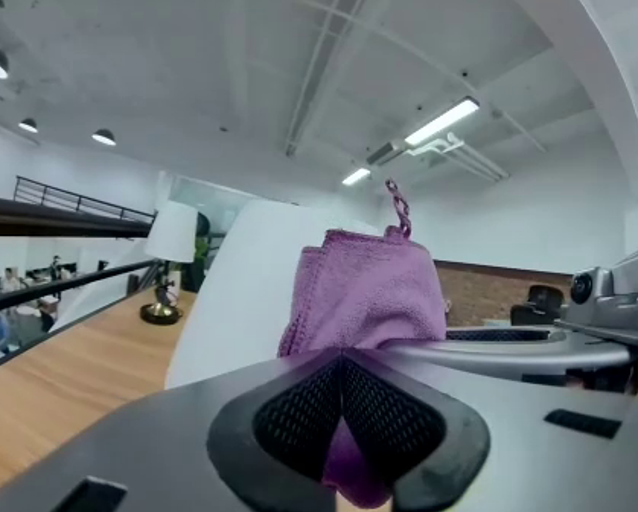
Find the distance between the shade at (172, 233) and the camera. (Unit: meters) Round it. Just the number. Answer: 0.6
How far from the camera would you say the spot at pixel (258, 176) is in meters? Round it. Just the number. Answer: 5.9
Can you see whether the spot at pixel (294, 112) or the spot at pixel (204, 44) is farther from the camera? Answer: spot at pixel (294, 112)
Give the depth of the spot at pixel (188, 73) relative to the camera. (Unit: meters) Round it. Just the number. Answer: 3.2
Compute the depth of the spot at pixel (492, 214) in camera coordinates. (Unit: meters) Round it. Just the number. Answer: 3.0
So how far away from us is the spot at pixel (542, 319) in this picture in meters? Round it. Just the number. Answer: 1.3
